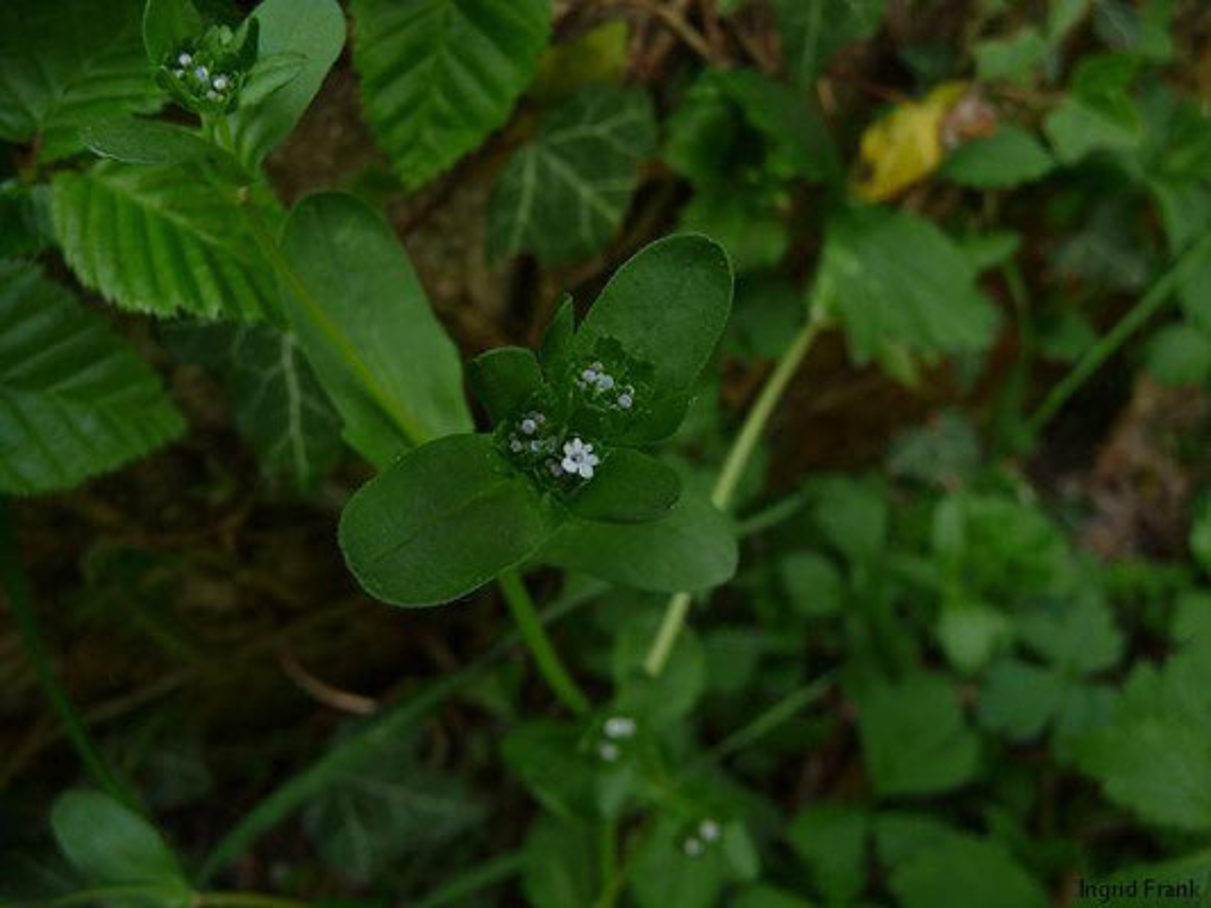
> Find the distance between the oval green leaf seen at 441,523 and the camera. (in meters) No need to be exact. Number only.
0.17
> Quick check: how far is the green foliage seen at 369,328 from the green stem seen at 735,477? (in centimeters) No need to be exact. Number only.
6
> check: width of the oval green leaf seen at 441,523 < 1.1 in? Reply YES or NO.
YES
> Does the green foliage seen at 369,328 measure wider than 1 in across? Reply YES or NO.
NO
